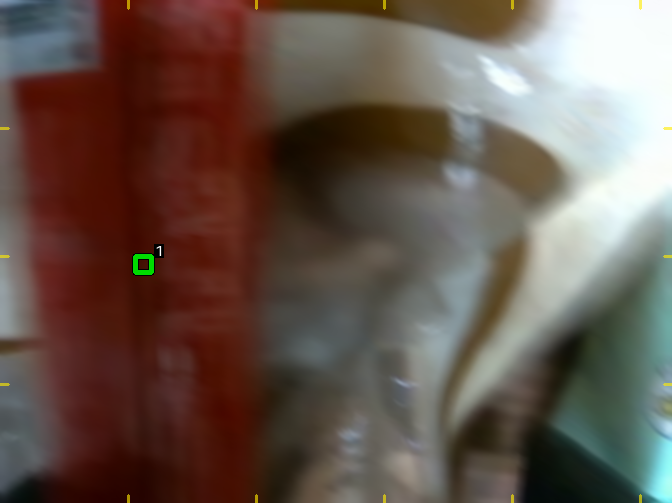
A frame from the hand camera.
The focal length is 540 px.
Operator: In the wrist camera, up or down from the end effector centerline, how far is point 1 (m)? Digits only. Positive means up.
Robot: +0.046
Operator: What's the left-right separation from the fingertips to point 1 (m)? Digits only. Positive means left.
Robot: +0.018
